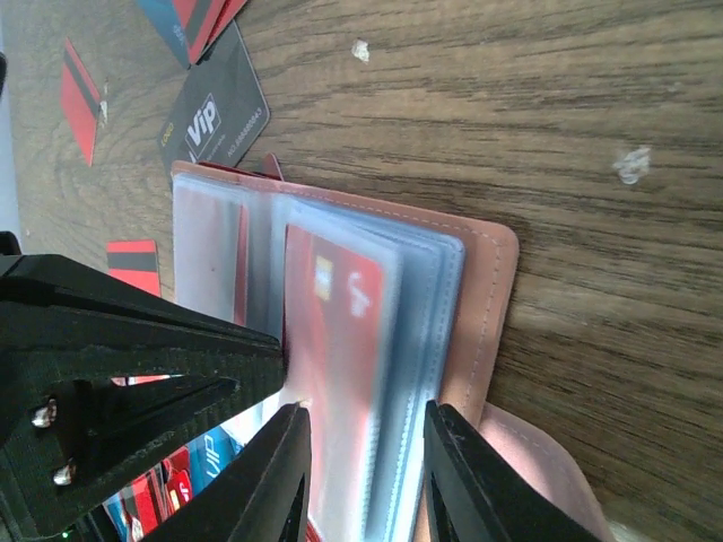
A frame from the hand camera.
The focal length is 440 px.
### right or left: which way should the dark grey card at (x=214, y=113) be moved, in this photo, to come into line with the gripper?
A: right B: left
A

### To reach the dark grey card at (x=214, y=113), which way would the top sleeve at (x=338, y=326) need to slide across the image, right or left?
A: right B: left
B

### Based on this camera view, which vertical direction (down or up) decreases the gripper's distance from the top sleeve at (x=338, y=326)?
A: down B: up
B

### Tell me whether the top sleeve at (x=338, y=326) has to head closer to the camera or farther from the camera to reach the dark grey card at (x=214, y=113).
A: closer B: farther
B

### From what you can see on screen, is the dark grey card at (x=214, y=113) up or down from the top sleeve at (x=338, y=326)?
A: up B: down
A

